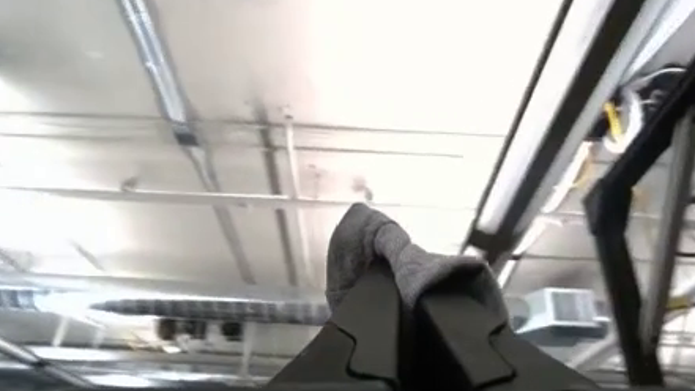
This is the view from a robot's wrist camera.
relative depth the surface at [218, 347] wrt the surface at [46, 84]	1.8m
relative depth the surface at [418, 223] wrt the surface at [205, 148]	0.4m
